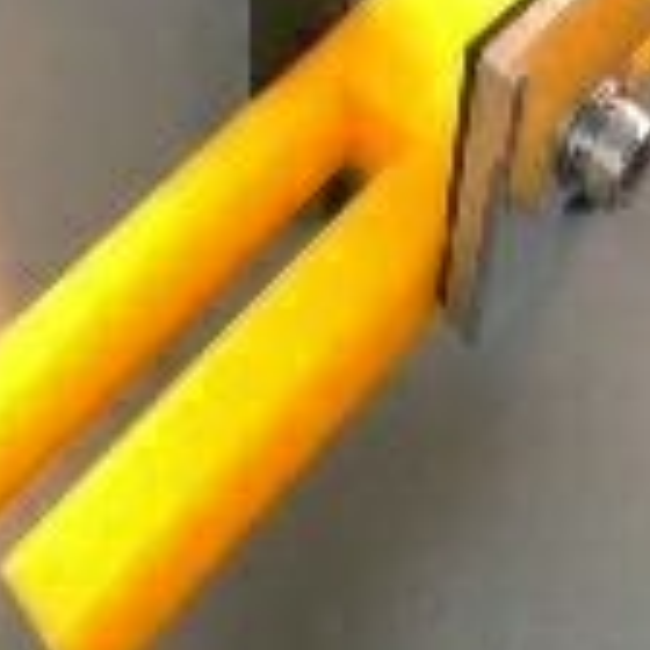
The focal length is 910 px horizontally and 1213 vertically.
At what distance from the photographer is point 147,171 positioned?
30.8 cm

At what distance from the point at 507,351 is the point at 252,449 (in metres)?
0.160

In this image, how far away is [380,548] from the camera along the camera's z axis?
0.242m

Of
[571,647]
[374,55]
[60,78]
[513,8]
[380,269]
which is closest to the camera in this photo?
[513,8]

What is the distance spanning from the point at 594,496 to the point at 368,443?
63 mm

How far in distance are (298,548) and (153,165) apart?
12.0 cm

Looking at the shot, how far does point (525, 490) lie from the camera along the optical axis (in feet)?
0.821

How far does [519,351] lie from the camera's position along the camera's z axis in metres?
0.273

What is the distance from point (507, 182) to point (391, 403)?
5.69 inches

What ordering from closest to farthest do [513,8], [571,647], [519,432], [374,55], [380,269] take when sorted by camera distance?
[513,8], [380,269], [374,55], [571,647], [519,432]

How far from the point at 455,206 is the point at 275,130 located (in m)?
0.034

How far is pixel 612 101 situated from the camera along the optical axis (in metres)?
0.118

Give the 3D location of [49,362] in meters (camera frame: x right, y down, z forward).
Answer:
(-0.041, 0.004, 0.136)

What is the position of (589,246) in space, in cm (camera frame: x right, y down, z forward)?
(8.5, -1.9, 29.3)

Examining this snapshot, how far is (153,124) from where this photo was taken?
0.318m

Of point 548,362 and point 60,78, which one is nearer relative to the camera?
point 548,362

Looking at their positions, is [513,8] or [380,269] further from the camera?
[380,269]

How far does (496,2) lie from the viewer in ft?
0.537

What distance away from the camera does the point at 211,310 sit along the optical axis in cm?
27.8

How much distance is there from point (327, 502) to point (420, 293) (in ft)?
0.380

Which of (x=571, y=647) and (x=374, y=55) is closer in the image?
(x=374, y=55)

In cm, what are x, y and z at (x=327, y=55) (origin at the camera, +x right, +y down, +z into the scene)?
(0.1, -3.5, 15.9)

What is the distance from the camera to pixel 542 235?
0.457 ft
